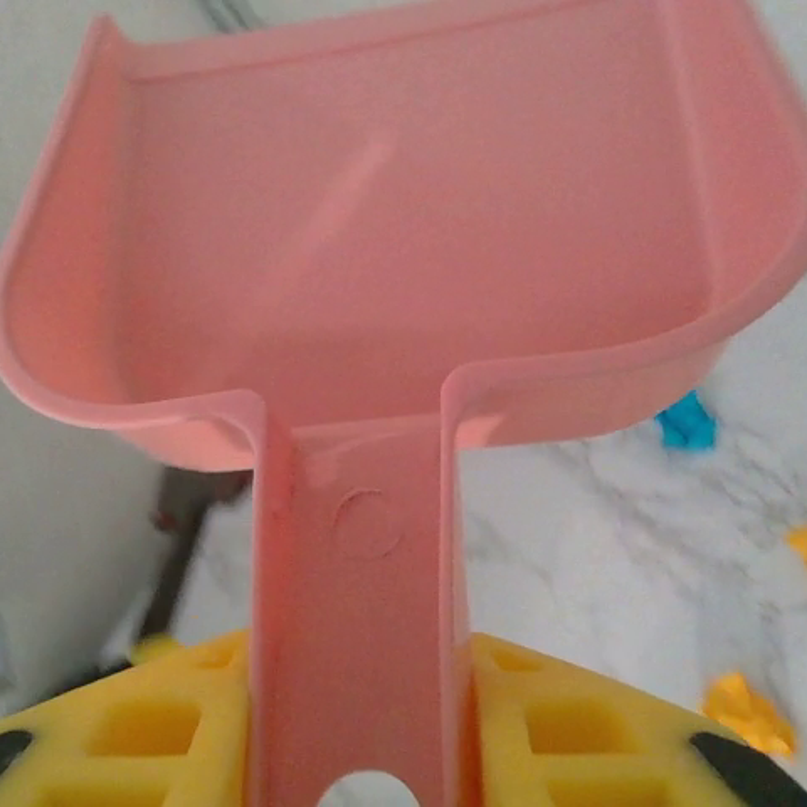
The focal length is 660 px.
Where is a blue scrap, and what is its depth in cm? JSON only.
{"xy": [690, 427], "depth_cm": 46.6}
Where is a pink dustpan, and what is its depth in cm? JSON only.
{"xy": [335, 253], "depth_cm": 14.6}
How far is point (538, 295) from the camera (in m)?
0.13
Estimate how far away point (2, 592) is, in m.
0.67
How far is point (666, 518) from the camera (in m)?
0.46
